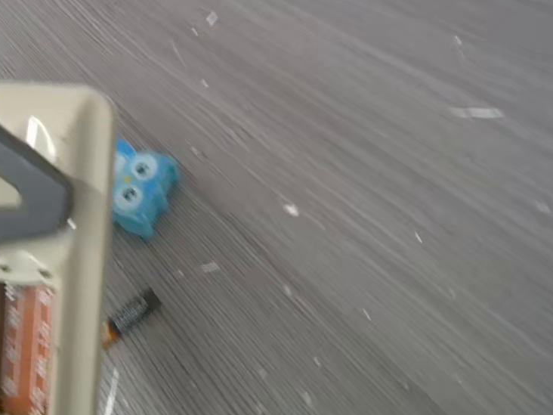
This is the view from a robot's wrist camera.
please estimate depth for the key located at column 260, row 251 not in view
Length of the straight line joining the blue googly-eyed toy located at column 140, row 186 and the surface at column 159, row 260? 4.4 centimeters
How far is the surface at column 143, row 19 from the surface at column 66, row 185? 32.5 centimeters
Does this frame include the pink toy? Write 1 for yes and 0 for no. 0
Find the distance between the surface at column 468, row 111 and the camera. 35.8 centimeters
